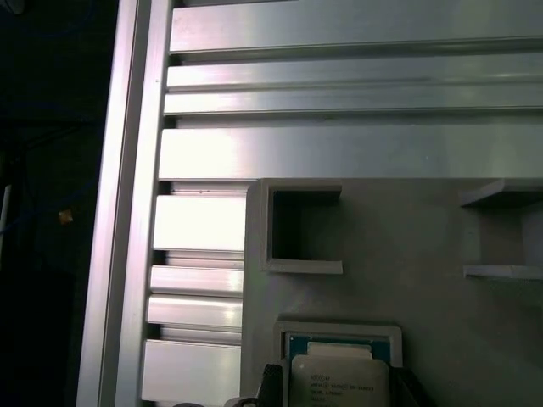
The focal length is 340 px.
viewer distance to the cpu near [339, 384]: 14 centimetres
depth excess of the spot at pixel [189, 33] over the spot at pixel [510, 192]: 7 centimetres
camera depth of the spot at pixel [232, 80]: 20 centimetres
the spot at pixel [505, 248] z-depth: 16 centimetres
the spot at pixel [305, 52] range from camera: 19 centimetres
